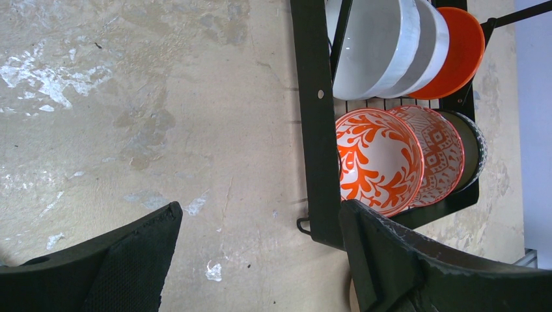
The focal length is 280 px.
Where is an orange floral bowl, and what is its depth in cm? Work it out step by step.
Position in the image: (439, 140)
Opposite edges: (421, 107), (442, 198)
Apparent span = sqrt((442 - 421)**2 + (198 - 107)**2) = 93 px
True span ~ 10.2 cm
Distance from the camera = focal length * true span / apparent span = 280 * 10.2 / 93 = 30.7 cm
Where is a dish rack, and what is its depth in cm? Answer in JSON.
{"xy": [323, 108], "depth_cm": 26.5}
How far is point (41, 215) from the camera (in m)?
0.203
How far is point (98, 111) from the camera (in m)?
0.222
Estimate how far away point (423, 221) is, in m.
0.366
